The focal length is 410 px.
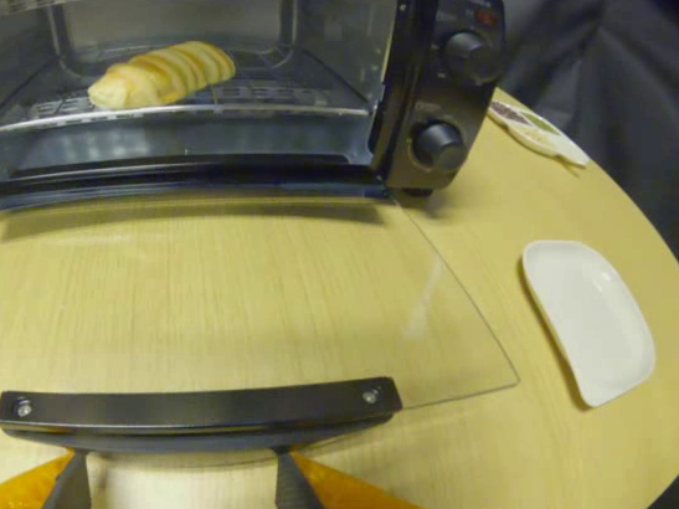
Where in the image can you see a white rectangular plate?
(589, 319)

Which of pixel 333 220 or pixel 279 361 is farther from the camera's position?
pixel 333 220

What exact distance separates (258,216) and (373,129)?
99mm

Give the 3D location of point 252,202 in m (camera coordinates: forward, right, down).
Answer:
(0.262, -0.055, -0.039)

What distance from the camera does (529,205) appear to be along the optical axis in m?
0.362

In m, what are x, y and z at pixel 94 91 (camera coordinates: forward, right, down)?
(0.180, -0.123, -0.111)

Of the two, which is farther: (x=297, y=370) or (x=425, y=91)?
(x=425, y=91)

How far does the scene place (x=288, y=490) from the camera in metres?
0.120

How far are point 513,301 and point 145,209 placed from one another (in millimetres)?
254

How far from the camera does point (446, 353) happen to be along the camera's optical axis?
0.217 metres

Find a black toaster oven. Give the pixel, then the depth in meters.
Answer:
[446, 66], 0.212 meters

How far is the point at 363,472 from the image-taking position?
6.24 inches

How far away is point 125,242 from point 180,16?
0.285 m

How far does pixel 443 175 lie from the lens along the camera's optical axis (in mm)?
277

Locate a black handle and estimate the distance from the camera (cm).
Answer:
(197,407), 12.6 cm

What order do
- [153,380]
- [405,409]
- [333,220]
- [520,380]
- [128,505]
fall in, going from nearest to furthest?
[128,505] < [153,380] < [405,409] < [520,380] < [333,220]

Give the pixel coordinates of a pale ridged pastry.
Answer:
(160, 75)

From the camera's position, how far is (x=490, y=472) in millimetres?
173

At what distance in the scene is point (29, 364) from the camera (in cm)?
14.7

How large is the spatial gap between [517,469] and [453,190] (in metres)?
0.245

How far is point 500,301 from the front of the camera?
25.8 centimetres
